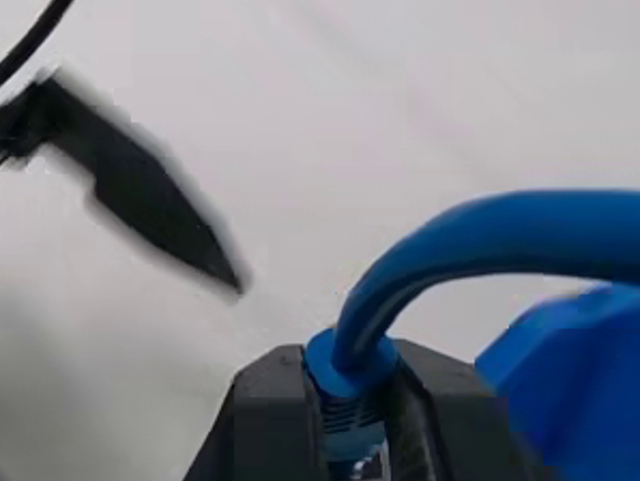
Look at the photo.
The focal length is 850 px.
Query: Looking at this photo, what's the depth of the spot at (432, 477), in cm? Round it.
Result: 7 cm
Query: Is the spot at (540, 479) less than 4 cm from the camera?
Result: no
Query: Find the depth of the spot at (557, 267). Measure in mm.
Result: 63 mm
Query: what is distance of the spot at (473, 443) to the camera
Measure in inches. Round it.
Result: 3 in
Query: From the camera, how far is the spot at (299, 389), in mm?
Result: 81 mm
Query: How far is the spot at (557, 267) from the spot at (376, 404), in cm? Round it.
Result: 4 cm
